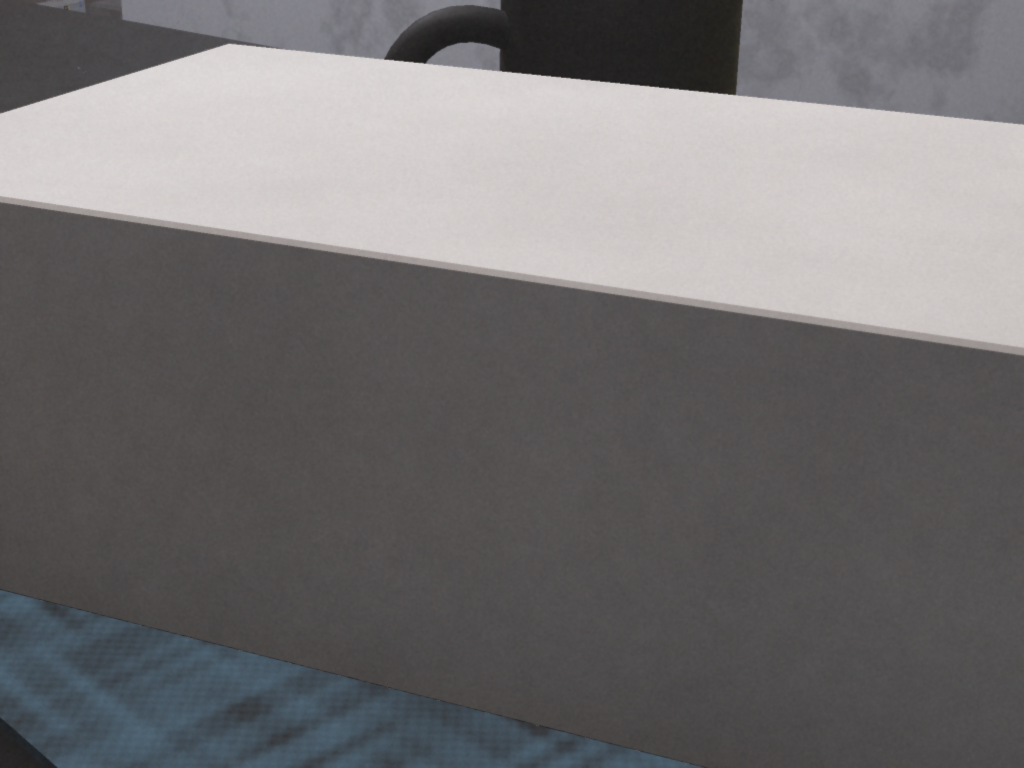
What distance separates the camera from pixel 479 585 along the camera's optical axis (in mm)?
255

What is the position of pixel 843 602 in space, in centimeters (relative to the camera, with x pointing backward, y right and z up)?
(-23.1, 4.8, -3.2)

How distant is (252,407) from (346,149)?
63 mm

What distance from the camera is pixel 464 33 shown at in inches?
16.42

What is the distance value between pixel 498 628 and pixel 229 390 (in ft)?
0.19

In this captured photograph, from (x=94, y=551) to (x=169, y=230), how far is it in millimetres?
66

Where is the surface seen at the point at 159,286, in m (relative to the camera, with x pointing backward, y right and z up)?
(-0.258, -0.057, 0.016)

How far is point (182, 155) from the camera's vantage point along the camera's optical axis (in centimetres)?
29.3

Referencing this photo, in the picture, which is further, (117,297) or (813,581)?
(117,297)

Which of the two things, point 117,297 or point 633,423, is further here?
point 117,297

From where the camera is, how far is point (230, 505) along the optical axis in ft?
0.88

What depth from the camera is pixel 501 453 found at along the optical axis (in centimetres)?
24.5

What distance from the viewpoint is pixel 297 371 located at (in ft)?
0.83

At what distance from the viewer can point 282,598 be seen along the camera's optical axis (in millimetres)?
272

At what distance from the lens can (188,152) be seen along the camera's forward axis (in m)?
0.29

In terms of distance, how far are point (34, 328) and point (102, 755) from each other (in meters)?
0.07

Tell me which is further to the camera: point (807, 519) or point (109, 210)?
point (109, 210)

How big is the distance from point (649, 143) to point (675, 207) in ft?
0.15

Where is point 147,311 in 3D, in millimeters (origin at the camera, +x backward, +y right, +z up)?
(-261, -60, 12)

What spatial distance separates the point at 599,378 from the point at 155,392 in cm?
8.0

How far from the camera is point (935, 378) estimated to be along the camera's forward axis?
0.21 meters
